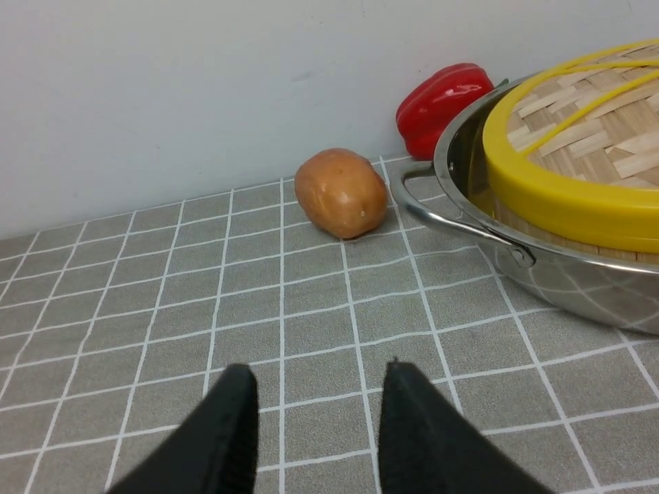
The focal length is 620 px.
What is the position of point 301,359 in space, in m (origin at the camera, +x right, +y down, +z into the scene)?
(-0.016, 0.066, 0.364)

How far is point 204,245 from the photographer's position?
50.1 cm

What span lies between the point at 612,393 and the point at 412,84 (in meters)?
0.32

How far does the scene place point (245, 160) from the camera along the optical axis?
1.878 feet

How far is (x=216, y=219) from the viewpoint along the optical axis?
537mm

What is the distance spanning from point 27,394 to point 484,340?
0.940ft

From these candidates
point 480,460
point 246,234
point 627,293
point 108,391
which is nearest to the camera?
point 480,460

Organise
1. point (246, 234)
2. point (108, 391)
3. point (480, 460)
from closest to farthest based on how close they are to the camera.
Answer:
point (480, 460) < point (108, 391) < point (246, 234)

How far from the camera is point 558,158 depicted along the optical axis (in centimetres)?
32.0

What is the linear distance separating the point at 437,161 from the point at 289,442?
7.20 inches

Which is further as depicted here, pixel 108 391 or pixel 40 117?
pixel 40 117

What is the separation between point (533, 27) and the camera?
0.52 metres

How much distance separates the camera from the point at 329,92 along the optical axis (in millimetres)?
539

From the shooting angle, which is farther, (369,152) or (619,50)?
(369,152)

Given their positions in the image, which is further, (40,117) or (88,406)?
(40,117)

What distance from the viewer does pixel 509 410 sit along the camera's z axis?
11.97 inches

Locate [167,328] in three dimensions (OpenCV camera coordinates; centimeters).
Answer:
(-11.0, 5.6, 41.8)

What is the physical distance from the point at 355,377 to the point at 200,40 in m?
0.32

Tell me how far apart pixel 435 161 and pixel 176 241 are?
0.805 ft

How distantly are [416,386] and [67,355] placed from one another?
372mm

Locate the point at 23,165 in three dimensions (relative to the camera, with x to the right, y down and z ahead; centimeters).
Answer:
(-28.1, -7.5, 56.2)

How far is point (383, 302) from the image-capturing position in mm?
391

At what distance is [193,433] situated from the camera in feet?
0.29
